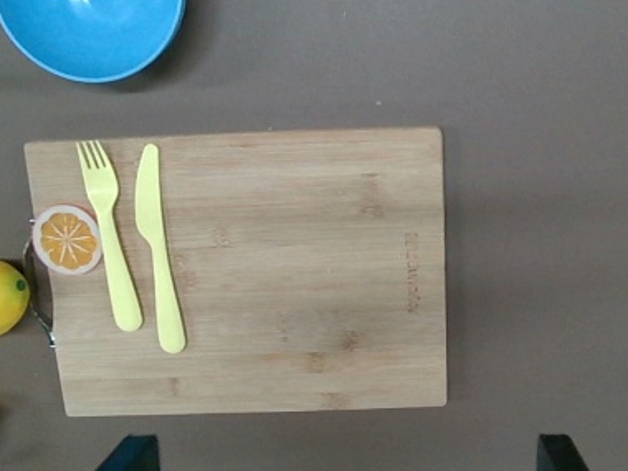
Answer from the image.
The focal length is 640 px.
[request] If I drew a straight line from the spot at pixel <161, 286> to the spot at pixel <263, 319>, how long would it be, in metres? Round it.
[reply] 0.09 metres.
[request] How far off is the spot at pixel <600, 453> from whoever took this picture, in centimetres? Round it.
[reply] 55 centimetres.
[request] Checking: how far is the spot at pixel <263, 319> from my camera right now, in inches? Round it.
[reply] 21 inches.
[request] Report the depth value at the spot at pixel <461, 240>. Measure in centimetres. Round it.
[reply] 52 centimetres.
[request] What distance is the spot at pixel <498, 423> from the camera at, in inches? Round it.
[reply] 22 inches.
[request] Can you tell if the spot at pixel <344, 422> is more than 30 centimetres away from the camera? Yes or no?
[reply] Yes.
